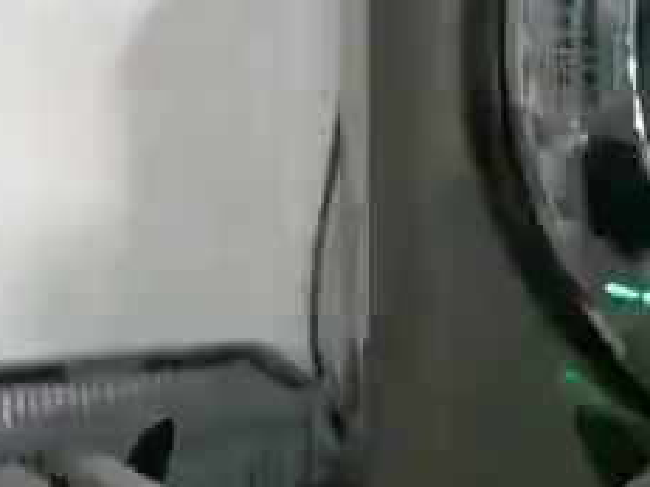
Query: Camera-to-surface at (265, 370) range (cm)? Just the number.
Result: 107.6
Query: the surface at (617, 167) further than 110 centimeters from cam
(yes/no)
Result: No
Query: Find the distance between the surface at (544, 437) and the surface at (642, 330). (Unit: cm) Just the number.
Result: 9.5
Query: Where along the depth axis is the surface at (642, 330), counting from the camera (cm)? Just the number.
Result: 52.3
Query: Find the depth of the surface at (209, 66). (Unit: cm) Just the number.
Result: 110.1
Query: Do you think the surface at (417, 451) or the surface at (130, 144) is closer to the camera?
Result: surface at (417, 451)
Query: the surface at (544, 437) further than 40 centimeters from cam
(yes/no)
Result: Yes
